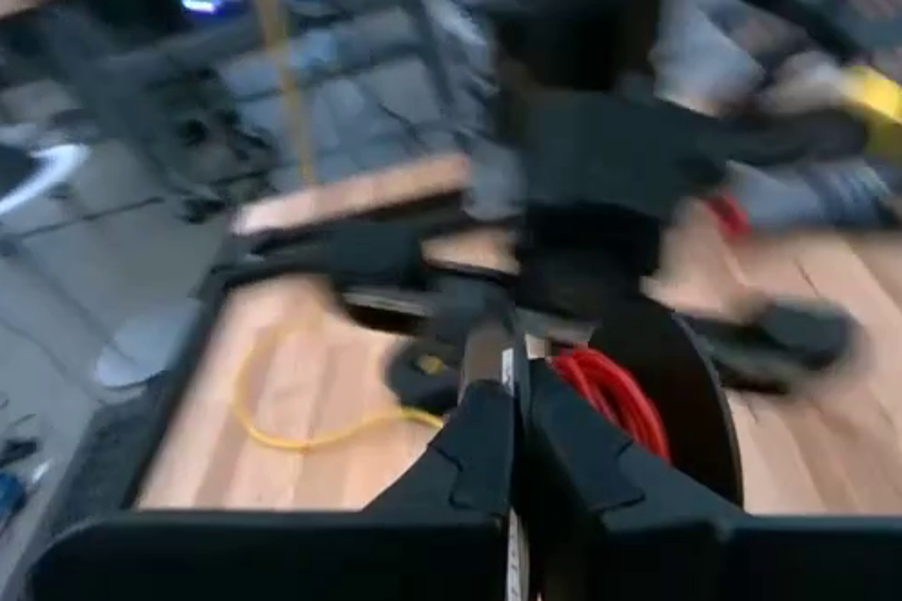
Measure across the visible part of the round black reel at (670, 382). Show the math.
Real size ≈ 4.7 cm
Edges: (618, 307), (741, 484)
Size in the image = √((741 − 618)² + (484 − 307)²) = 216 px
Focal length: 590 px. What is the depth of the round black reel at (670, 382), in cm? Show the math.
Depth = focal length × real size ÷ size in the image = 590 × 4.7 ÷ 216 = 12.8 cm
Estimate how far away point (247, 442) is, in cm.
48.2
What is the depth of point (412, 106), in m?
2.297
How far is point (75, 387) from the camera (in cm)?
188.3
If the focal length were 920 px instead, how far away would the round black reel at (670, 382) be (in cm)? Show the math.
Depth = focal length × real size ÷ size in the image = 920 × 4.7 ÷ 216 = 20.0 cm
